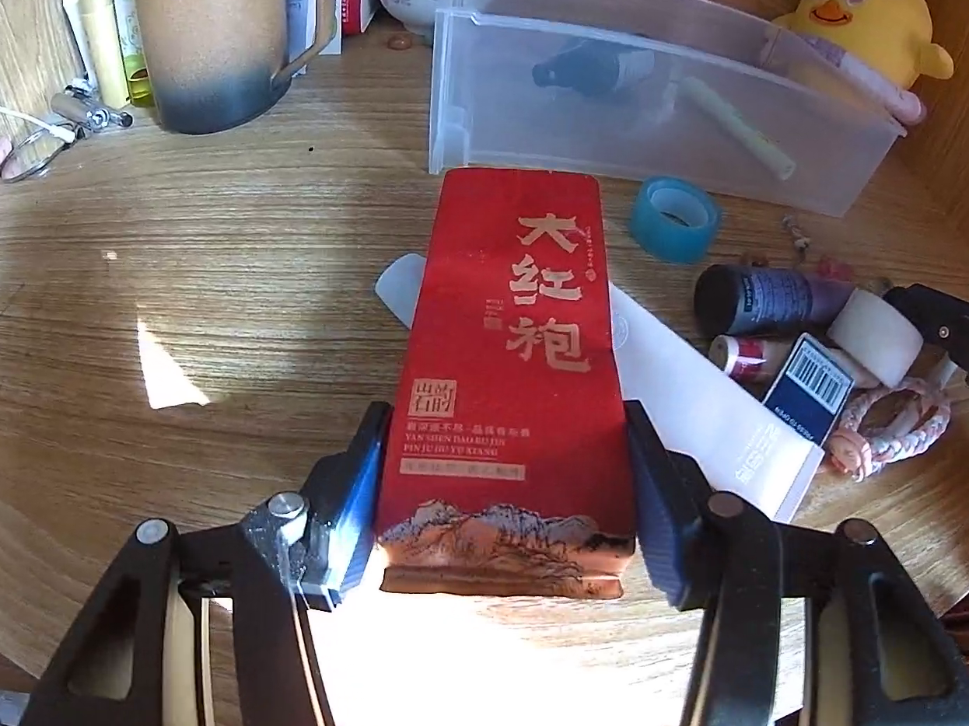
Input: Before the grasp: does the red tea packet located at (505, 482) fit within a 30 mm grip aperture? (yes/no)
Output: No
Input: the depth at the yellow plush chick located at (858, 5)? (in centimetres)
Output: 26.6 cm
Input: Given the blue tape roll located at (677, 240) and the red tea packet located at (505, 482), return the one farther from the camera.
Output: The blue tape roll
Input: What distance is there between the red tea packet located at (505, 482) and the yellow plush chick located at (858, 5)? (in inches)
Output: 17.6 in
